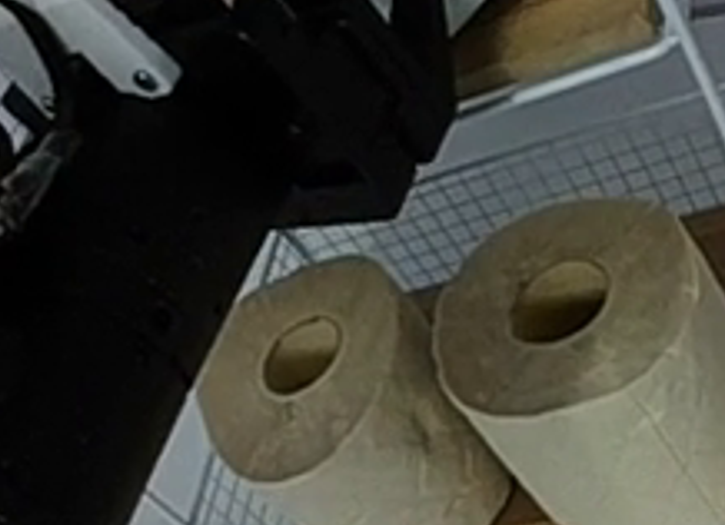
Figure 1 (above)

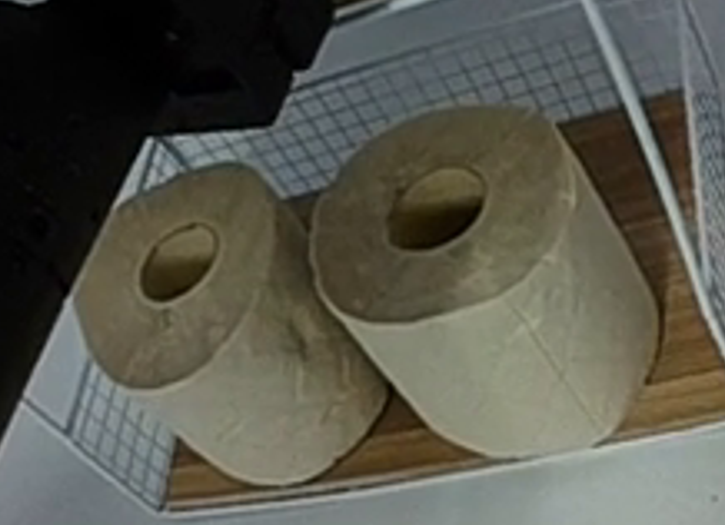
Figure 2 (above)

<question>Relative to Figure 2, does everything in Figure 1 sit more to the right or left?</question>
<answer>right</answer>
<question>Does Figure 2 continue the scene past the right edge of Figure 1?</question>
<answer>yes</answer>
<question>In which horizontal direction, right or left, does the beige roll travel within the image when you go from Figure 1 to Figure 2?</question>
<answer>left</answer>
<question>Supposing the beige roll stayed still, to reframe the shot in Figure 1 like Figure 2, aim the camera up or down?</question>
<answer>down</answer>
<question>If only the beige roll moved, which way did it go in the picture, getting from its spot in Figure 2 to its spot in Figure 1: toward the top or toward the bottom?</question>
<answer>toward the bottom</answer>
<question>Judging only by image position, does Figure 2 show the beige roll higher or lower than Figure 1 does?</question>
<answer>higher</answer>
